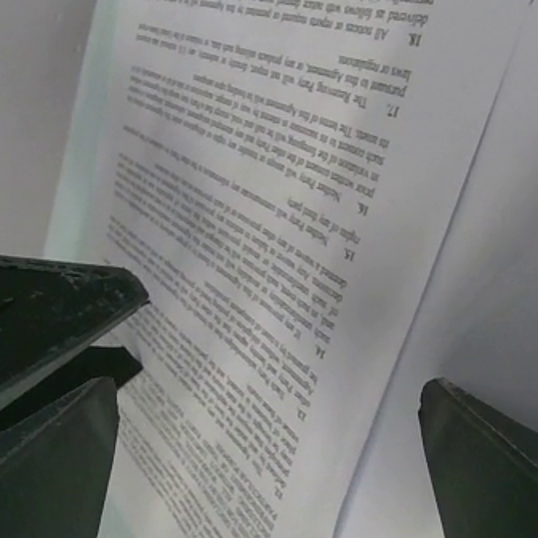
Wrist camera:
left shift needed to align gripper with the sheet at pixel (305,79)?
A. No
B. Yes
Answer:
A
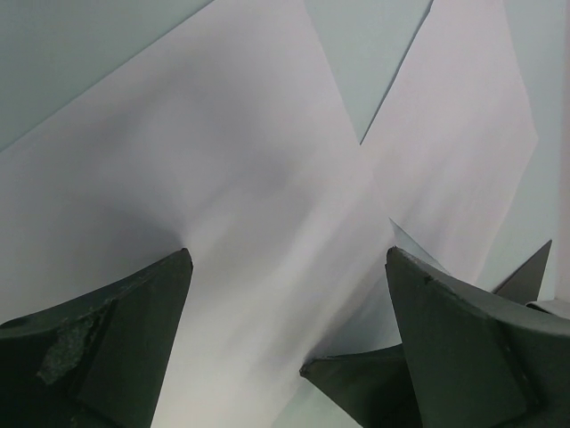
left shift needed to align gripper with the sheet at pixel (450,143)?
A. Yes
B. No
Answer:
B
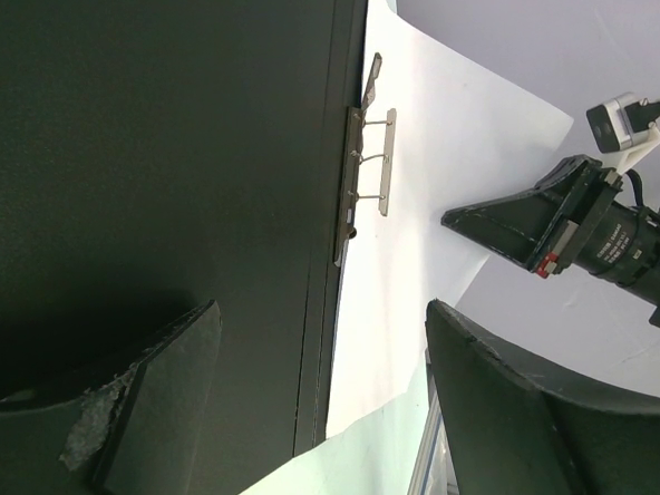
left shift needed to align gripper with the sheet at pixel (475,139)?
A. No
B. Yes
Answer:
A
